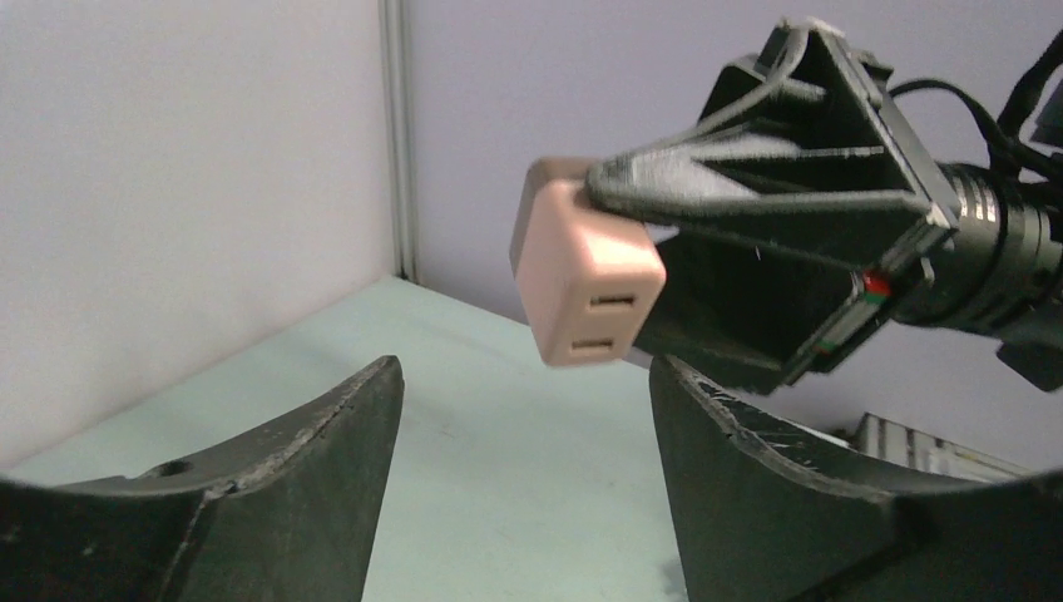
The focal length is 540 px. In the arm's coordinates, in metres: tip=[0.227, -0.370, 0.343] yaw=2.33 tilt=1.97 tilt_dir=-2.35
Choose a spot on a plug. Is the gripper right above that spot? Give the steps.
Plug: at (589, 282)
Spot straight below the gripper: (526, 366)
Gap right in the picture ≈ 0.014 m
Gap up in the picture ≈ -0.012 m, ignoring height (the point only appears above the landing spot because of the viewpoint)
Picture right, in the arm's axes = (cos(yaw), sin(yaw)) = (cos(2.33), sin(2.33)) = (-0.688, 0.725)
Picture up, in the arm's axes = (-sin(yaw), cos(yaw)) = (-0.725, -0.688)
Move = gap right · picture right + gap up · picture up = 0.014 · (-0.688, 0.725) + (-0.012) · (-0.725, -0.688) = (-0.001, 0.018) m
Target = tip + move = (0.227, -0.370) + (-0.001, 0.018) = (0.226, -0.352) m
Distance to move = √((-0.001)² + 0.018²) = 0.018 m
Lined up (within 0.02 m)? 0.018 < 0.02, so yes
